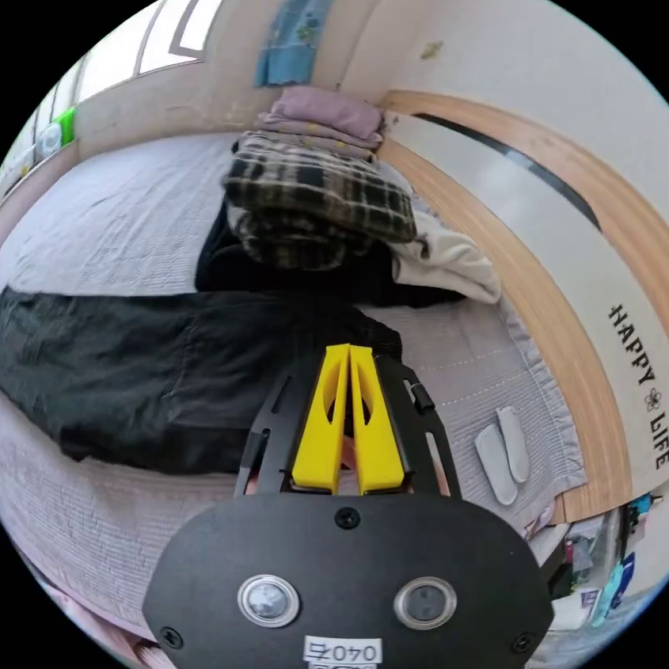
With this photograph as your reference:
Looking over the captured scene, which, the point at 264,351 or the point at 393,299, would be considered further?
the point at 393,299

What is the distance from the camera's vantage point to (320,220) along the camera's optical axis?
0.967 feet

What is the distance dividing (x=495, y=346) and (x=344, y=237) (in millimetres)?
465

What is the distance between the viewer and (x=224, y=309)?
0.321m

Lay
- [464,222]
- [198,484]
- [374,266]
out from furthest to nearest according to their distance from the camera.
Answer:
[464,222]
[374,266]
[198,484]

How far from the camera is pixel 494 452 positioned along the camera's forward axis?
0.310 meters

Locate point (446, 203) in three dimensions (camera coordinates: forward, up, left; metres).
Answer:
(0.702, 0.511, -0.424)

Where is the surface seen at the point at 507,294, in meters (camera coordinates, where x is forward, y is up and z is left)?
(0.508, 0.119, -0.491)

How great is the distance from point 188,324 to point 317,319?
20.4cm

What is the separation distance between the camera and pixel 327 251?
339mm

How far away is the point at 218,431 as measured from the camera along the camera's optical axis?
8.38 inches

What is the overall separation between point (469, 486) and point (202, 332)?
19.85 inches

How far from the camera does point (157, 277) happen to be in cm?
37.8

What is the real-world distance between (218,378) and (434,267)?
0.452 metres

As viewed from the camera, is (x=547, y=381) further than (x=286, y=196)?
Yes

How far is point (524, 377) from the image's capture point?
42.8 centimetres

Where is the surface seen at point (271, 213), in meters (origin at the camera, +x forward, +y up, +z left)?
(0.272, 0.165, 0.087)

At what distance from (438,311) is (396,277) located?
16.4cm

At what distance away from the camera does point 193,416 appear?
217mm

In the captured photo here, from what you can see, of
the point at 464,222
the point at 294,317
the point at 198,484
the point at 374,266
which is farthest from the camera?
the point at 464,222

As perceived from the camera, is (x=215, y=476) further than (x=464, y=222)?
No

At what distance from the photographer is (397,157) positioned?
3.191 feet

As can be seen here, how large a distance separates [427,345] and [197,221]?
0.674m
